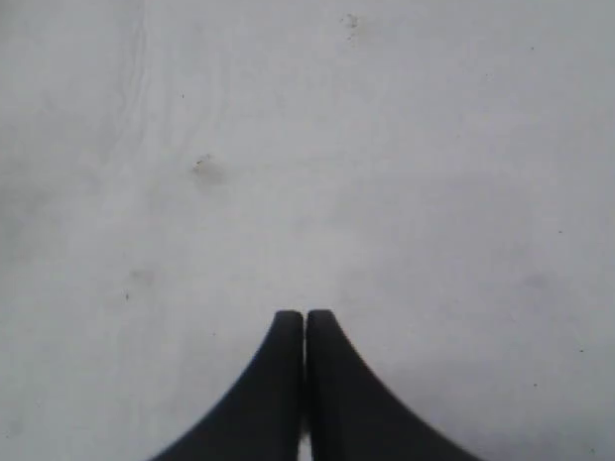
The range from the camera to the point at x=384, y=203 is 0.231 meters.
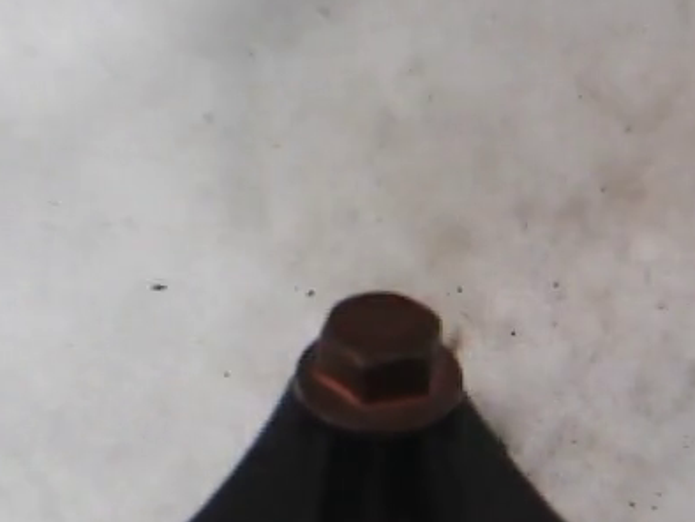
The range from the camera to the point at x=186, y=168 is 0.188 meters.
